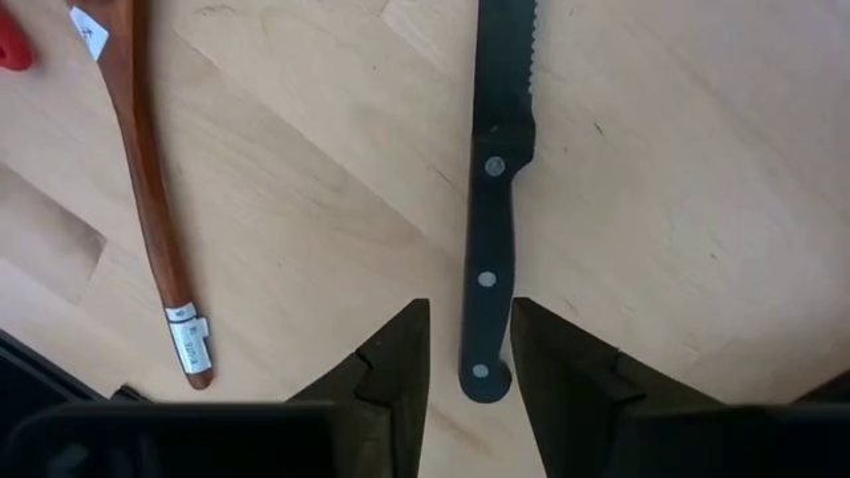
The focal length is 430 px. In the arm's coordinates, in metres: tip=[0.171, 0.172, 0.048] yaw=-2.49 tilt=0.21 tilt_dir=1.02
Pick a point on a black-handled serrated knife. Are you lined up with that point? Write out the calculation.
Black-handled serrated knife: at (490, 239)
Going straight down, the gripper lands at: (483, 236)
Error right in the image ≈ 0.003 m
Error up in the image ≈ -0.001 m
Image right, in the arm's axes = (cos(yaw), sin(yaw)) = (cos(-2.49), sin(-2.49)) = (-0.795, -0.606)
Image up, in the arm's axes = (-sin(yaw), cos(yaw)) = (0.606, -0.795)
Move = error right × image right + error up × image up = 0.003 × (-0.795, -0.606) + (-0.001) × (0.606, -0.795) = (-0.003, -0.001) m
Goal = tip + move = (0.171, 0.172) + (-0.003, -0.001) = (0.168, 0.171) m
Length of the move = √((-0.003)² + (-0.001)²) = 0.003 m
Lined up (within 0.02 m)? 0.003 < 0.02, so yes
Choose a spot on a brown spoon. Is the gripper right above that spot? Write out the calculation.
Brown spoon: at (148, 199)
Going straight down, the gripper lands at: (483, 236)
Error right in the image ≈ -0.131 m
Error up in the image ≈ 0.006 m
Image right, in the arm's axes = (cos(yaw), sin(yaw)) = (cos(-2.49), sin(-2.49)) = (-0.795, -0.606)
Image up, in the arm's axes = (-sin(yaw), cos(yaw)) = (0.606, -0.795)
Move = error right × image right + error up × image up = -0.131 × (-0.795, -0.606) + 0.006 × (0.606, -0.795) = (0.108, 0.075) m
Goal = tip + move = (0.171, 0.172) + (0.108, 0.075) = (0.279, 0.247) m
Length of the move = √(0.108² + 0.075²) = 0.131 m
Lined up (within 0.02 m)? 0.131 ≥ 0.02, so no
